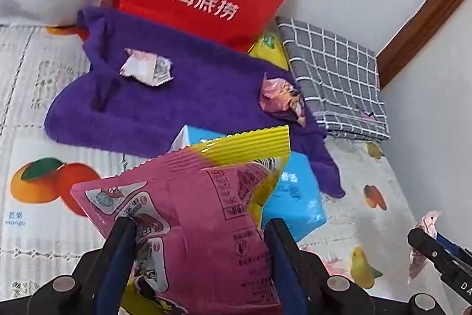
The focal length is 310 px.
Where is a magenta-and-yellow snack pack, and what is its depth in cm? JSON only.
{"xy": [195, 201], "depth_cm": 10.6}
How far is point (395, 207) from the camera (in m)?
0.49
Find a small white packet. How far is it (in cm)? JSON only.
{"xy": [151, 68], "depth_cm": 35.6}
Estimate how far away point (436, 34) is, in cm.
58.9
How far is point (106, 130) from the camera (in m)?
0.27
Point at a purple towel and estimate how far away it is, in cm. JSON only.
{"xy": [212, 82], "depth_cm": 43.6}
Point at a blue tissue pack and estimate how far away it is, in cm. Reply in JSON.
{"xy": [295, 199], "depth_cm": 27.8}
